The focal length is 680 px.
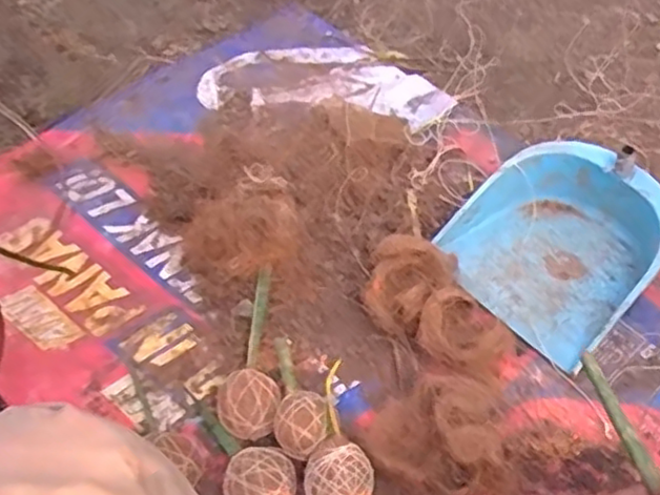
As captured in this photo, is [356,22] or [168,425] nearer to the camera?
[168,425]

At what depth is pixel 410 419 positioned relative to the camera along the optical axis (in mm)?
711

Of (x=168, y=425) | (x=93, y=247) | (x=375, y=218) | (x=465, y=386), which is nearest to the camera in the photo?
(x=465, y=386)

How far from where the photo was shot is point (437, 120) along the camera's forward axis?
1.049m

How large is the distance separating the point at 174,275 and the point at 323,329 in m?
0.217

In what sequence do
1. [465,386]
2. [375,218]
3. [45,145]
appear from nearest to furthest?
1. [465,386]
2. [375,218]
3. [45,145]

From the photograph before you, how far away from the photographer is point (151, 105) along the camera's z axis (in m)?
1.210

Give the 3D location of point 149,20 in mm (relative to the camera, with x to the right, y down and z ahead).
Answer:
(-312, -404, 1398)

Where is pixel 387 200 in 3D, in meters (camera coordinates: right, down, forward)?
(0.078, -0.059, 0.906)

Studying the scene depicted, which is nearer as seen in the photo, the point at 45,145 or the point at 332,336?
the point at 332,336

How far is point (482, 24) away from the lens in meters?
1.235

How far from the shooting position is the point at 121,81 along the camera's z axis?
126.3 cm

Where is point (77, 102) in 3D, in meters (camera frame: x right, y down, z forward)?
(-0.406, -0.233, 1.289)

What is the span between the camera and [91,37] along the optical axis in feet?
4.573

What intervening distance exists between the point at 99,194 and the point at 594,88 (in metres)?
0.747

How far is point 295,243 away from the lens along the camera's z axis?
88.4cm

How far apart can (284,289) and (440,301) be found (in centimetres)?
21.5

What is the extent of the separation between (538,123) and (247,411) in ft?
2.020

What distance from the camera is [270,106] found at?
1.131m

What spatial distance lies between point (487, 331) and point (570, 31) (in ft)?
2.286

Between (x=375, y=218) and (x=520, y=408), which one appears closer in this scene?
(x=520, y=408)

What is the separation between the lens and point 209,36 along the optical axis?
1312 mm

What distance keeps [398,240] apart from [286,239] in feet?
0.510
